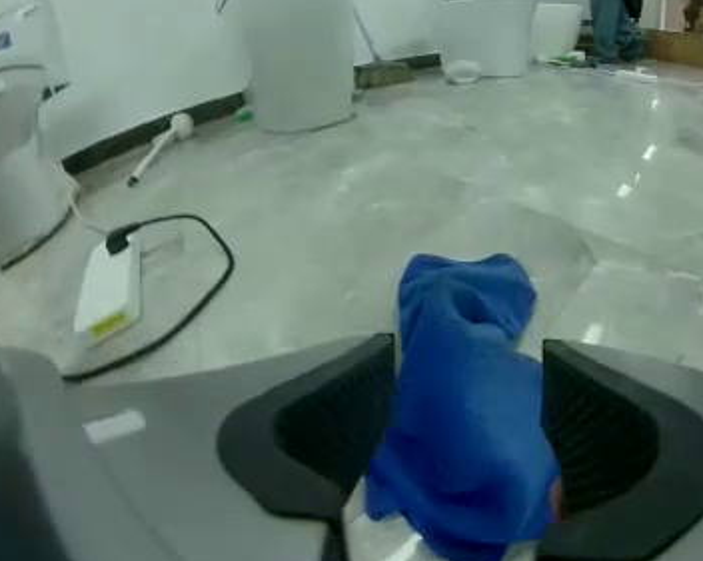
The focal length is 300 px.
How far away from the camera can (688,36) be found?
30.11 inches

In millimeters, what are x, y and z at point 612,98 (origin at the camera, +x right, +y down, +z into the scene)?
(758, -527, 569)

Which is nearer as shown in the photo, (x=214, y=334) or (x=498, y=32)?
(x=214, y=334)

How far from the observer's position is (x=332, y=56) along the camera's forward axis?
0.680 metres

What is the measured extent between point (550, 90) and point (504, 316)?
1.027 meters

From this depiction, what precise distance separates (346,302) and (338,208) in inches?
7.37

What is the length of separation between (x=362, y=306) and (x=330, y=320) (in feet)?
0.103

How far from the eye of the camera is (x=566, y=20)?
0.971m

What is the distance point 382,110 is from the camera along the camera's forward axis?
85.2 centimetres

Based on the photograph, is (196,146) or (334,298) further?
(196,146)

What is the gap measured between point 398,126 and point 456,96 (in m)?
0.345

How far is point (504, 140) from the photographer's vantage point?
0.496 metres

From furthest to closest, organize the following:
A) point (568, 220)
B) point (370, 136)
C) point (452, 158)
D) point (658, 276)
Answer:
point (370, 136) → point (452, 158) → point (568, 220) → point (658, 276)

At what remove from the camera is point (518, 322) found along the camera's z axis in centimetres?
18.1

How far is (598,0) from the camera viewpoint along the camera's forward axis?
885 millimetres

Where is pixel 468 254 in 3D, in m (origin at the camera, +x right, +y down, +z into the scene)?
(0.120, -0.024, 0.304)

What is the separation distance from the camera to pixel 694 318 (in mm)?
155

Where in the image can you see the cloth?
(460, 416)
